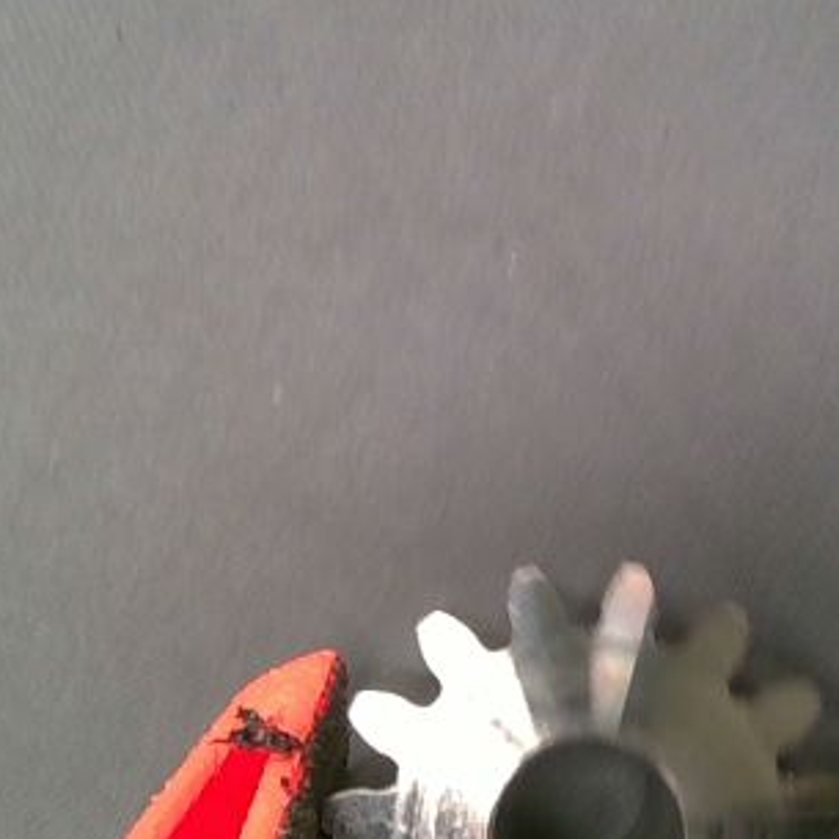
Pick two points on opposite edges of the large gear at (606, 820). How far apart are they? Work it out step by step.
Real size ~ 3.7 cm
Edges: (331, 828), (802, 816)
Size in pixels = sqrt((802 - 331)**2 + (828 - 816)**2) = 471 px
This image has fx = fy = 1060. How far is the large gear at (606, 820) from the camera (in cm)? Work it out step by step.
Distance = focal length * real size / size in pixels = 1060 * 3.7 / 471 = 8.3 cm
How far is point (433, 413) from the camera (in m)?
0.12
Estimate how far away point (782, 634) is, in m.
0.11
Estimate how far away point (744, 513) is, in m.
0.12
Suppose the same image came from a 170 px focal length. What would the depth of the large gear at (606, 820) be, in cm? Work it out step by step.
Distance = focal length * real size / size in pixels = 170 * 3.7 / 471 = 1.3 cm
